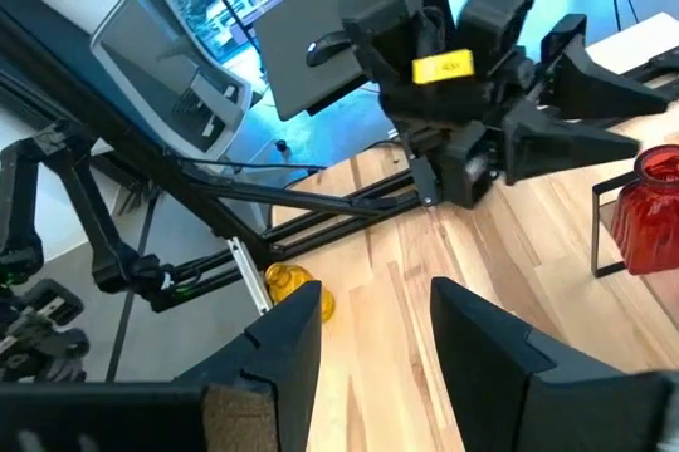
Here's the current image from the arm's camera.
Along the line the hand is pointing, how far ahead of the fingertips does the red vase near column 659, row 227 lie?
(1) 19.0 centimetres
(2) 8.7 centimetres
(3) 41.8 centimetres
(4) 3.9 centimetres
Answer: 1
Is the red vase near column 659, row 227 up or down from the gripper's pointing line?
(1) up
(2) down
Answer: 2
